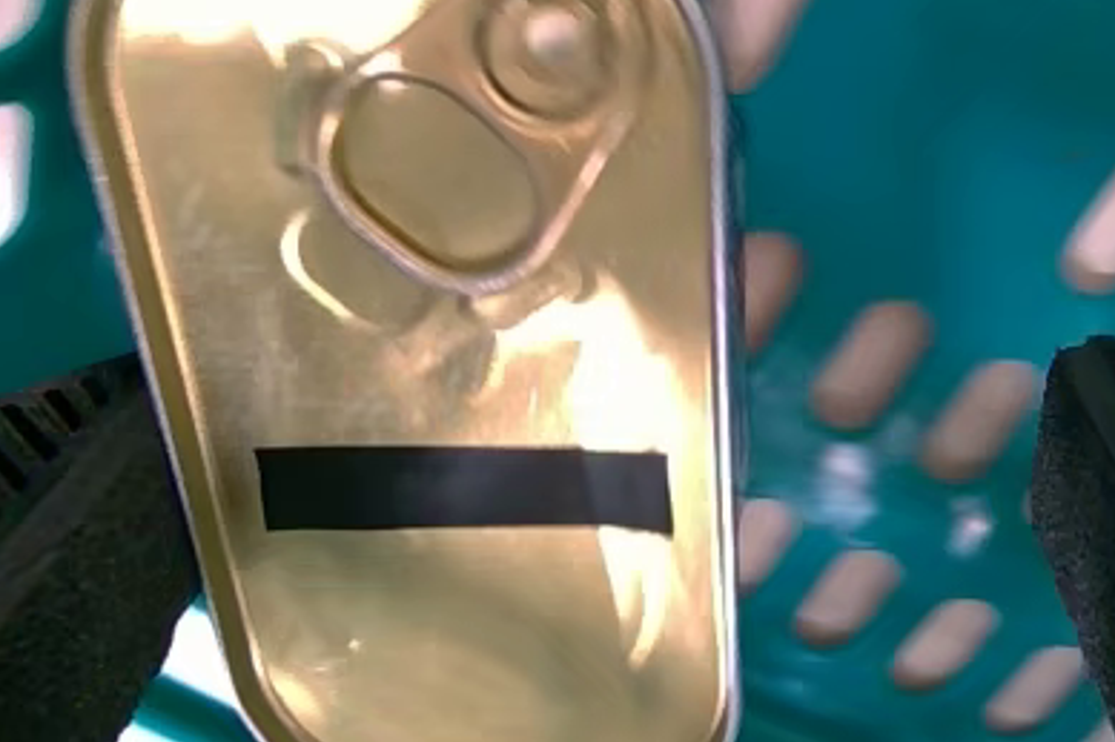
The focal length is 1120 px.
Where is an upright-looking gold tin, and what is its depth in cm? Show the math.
Location: (425, 353)
Endpoints: (142, 352), (732, 345)
Apparent size = sqrt((732 - 142)^2 + (352 - 345)^2) = 590 px
Physical size: about 5.1 cm
Distance = focal length * physical size / apparent size = 1120 * 5.1 / 590 = 9.7 cm
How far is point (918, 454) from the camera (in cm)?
16.2
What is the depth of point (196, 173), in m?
0.09
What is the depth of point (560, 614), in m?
0.10
